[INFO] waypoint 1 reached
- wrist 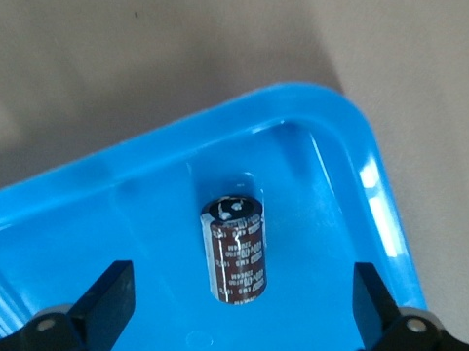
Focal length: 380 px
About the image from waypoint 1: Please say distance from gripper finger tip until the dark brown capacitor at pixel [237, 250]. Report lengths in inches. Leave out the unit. 0.6
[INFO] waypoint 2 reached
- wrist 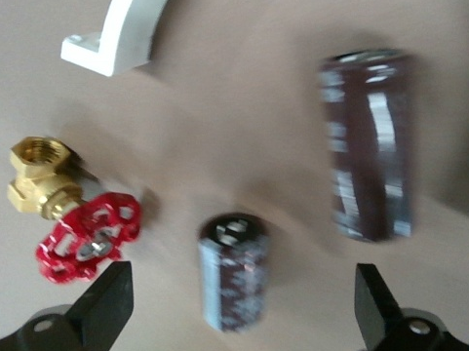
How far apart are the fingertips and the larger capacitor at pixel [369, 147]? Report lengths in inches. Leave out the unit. 3.4
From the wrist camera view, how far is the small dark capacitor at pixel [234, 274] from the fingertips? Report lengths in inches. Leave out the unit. 0.4
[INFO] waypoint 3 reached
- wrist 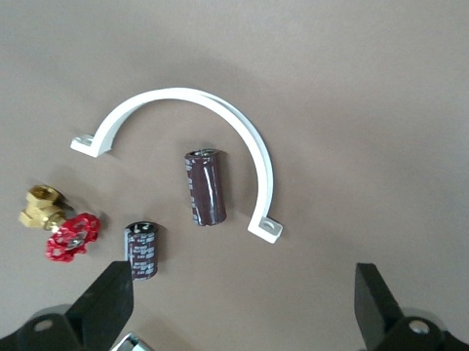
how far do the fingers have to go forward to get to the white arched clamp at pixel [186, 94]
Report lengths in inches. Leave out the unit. 6.0
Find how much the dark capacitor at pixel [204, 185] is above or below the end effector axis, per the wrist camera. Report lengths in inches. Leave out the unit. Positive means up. 0.4
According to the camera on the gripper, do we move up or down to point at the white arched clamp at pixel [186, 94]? up
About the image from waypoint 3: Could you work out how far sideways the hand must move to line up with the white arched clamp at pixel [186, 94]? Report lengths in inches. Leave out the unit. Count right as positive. -2.2
